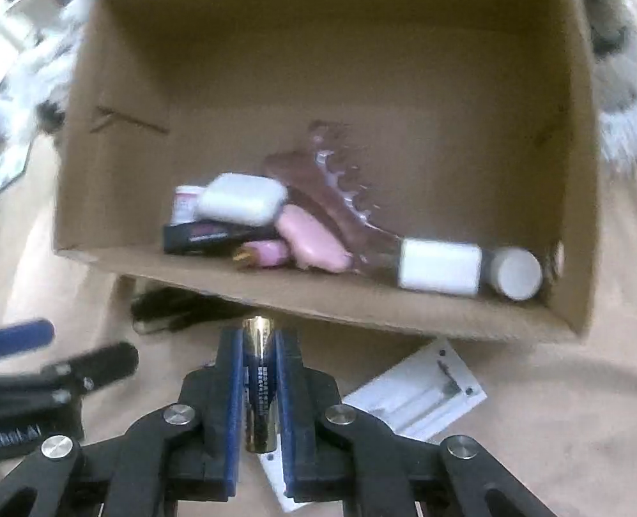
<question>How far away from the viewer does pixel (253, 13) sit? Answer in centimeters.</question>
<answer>23.2 cm</answer>
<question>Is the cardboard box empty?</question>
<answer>No, there are several small items inside it.</answer>
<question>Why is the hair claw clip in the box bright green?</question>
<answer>The hair claw clip is brown, not bright green.</answer>
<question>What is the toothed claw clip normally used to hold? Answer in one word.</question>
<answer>Hair</answer>
